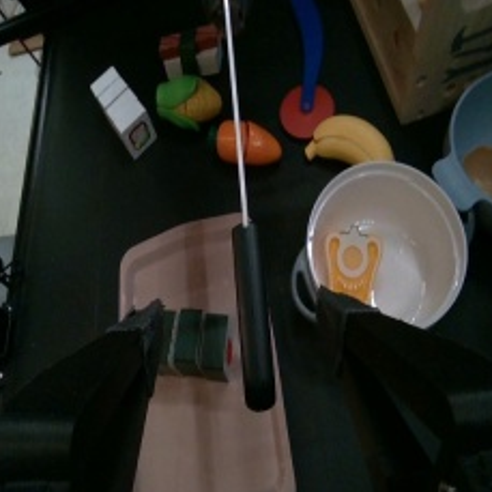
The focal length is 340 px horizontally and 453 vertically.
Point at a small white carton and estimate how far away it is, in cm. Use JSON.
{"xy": [121, 110], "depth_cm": 43.8}
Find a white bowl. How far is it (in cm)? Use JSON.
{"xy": [389, 246], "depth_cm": 30.4}
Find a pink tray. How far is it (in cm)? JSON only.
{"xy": [164, 458], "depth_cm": 31.0}
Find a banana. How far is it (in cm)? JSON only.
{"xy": [351, 142], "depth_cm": 34.1}
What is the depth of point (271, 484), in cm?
28.1
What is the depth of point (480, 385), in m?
0.075
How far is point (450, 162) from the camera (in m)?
0.271
